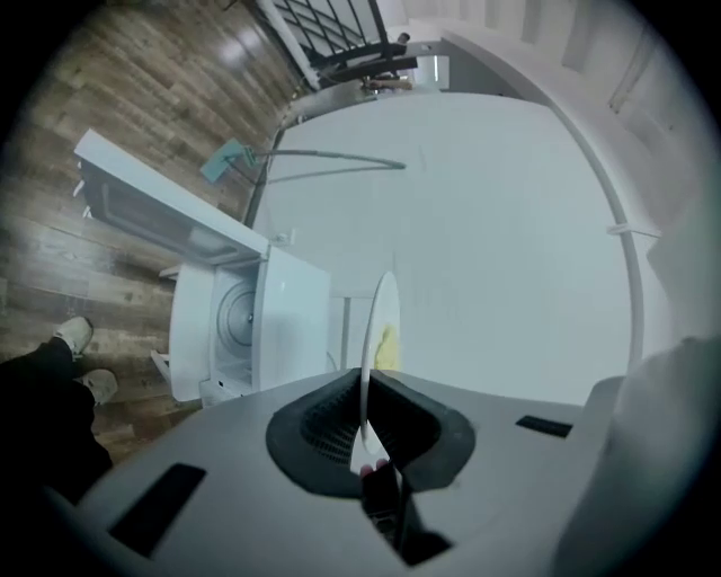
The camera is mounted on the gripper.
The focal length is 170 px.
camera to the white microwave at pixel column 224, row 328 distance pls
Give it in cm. 38 cm.
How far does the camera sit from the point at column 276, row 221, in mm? 802 mm.
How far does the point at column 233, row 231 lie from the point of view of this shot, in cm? 23 cm.
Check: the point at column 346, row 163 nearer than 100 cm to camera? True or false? True.
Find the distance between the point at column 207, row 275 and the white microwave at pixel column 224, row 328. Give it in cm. 15 cm.
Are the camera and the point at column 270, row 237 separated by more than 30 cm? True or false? True.
